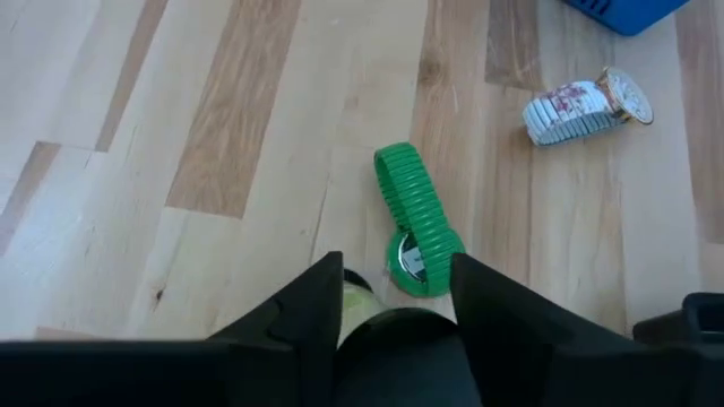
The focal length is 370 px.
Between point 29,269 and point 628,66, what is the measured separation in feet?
1.266

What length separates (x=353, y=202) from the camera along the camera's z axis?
214mm

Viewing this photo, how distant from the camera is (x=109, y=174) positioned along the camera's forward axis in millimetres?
215

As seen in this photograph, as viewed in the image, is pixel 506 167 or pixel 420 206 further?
pixel 506 167

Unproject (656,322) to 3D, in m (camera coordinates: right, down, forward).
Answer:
(0.139, 0.056, 0.173)

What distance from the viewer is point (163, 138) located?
222 mm

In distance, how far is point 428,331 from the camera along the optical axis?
104 mm

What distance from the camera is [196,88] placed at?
0.233 meters

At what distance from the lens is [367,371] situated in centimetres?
9.8

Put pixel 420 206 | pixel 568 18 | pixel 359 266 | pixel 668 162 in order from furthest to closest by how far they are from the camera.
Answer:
1. pixel 568 18
2. pixel 668 162
3. pixel 359 266
4. pixel 420 206

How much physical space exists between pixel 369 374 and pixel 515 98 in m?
0.204

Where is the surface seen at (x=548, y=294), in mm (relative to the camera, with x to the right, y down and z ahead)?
(103, 49, 202)

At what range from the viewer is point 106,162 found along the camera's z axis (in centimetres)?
21.7

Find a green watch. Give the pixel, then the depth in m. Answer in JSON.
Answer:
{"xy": [413, 215], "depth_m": 0.178}

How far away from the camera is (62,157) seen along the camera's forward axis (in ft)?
0.712

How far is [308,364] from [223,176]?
6.78 inches

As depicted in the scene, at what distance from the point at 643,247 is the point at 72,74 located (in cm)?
36.5

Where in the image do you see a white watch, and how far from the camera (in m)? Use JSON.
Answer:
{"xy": [583, 104], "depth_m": 0.195}
